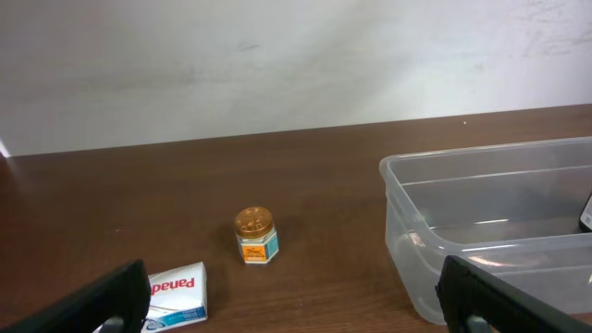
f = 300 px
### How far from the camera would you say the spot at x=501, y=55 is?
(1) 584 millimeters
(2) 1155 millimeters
1

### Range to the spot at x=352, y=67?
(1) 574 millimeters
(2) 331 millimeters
1

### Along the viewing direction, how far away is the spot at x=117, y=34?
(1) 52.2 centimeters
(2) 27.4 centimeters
1

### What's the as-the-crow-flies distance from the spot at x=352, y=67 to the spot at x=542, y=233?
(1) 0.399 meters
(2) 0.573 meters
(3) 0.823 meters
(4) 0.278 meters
1

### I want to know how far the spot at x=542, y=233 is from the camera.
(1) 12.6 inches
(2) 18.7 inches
1

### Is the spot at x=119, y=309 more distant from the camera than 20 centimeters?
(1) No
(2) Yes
1

